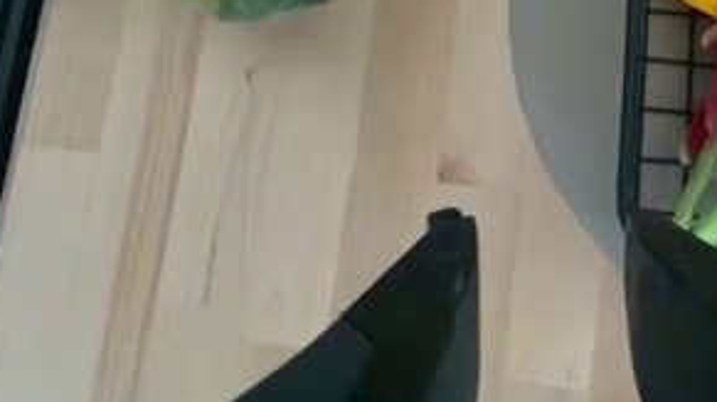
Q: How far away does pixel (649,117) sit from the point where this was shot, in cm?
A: 43.0 cm
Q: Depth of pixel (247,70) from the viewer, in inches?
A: 17.7 in
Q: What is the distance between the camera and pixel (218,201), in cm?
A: 44.6 cm
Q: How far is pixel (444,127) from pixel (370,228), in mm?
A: 68 mm
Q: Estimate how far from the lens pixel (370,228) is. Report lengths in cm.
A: 43.7 cm
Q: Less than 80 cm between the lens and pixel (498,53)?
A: yes
